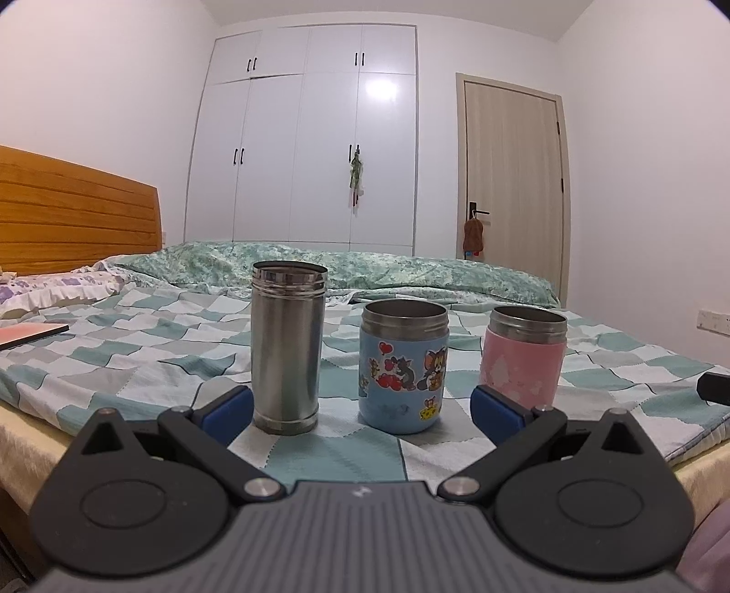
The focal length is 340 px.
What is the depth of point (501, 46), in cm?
210.0
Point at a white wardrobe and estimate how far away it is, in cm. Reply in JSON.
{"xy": [310, 159], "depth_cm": 227.9}
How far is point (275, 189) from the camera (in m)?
2.31
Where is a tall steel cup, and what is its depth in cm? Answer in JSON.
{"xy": [287, 346], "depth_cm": 26.8}
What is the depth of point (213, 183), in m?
2.32
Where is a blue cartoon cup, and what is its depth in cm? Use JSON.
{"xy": [402, 365], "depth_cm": 27.9}
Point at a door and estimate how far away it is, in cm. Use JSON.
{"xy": [513, 192], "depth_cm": 226.9}
